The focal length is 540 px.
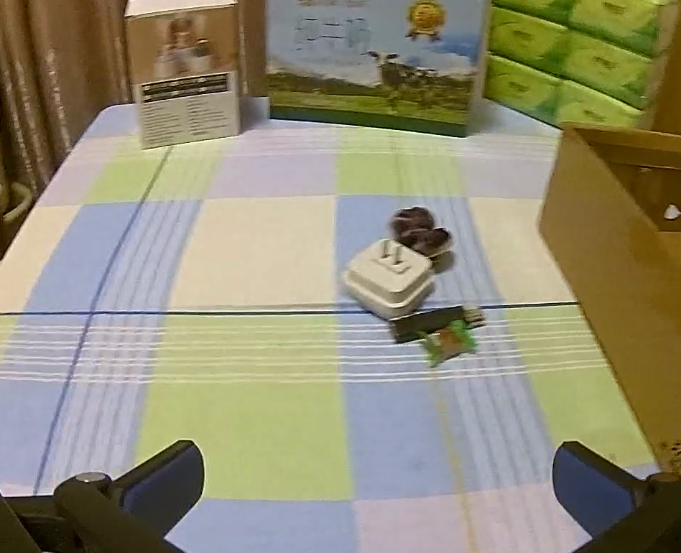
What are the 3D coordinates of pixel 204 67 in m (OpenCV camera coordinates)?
(-0.167, -0.253, 0.600)

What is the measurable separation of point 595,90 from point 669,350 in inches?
19.17

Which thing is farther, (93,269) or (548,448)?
(93,269)

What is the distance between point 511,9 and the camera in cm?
68.4

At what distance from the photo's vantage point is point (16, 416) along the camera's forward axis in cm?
34.6

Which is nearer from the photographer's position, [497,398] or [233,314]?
[497,398]

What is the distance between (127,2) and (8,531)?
1600mm

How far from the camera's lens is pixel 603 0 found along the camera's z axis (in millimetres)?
574

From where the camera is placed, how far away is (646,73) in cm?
58.8

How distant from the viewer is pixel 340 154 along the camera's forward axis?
2.108 feet

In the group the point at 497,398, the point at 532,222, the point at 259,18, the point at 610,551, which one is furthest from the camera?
the point at 259,18

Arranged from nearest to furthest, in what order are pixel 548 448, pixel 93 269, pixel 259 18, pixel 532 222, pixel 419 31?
pixel 548 448, pixel 93 269, pixel 532 222, pixel 419 31, pixel 259 18

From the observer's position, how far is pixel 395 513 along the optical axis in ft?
1.002

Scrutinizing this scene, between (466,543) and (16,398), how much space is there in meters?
0.347

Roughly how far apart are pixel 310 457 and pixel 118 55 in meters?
1.466

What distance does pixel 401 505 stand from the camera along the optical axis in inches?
12.20

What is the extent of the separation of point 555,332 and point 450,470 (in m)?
0.169

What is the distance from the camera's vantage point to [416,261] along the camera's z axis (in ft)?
1.471

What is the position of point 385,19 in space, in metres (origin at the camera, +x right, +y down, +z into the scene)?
(0.050, -0.317, 0.602)

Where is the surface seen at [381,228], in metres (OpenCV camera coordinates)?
(0.040, -0.049, 0.532)

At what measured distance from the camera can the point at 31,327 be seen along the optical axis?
41.6 cm

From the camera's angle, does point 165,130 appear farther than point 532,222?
Yes

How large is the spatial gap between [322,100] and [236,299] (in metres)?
0.352
